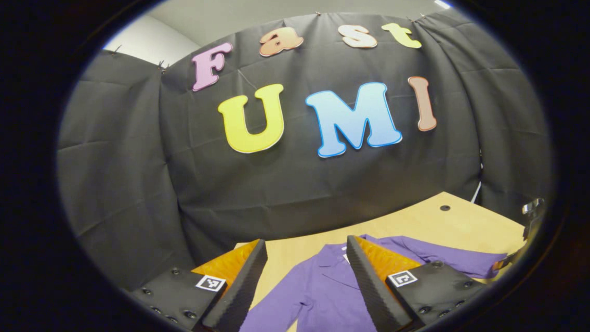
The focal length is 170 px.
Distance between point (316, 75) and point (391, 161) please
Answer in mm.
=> 581 millimetres.
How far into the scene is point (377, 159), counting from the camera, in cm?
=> 66.4 centimetres.
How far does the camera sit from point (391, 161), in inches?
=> 26.2 inches.
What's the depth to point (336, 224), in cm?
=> 72.5 centimetres.
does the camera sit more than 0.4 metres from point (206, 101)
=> Yes.
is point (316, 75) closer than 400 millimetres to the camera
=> No.
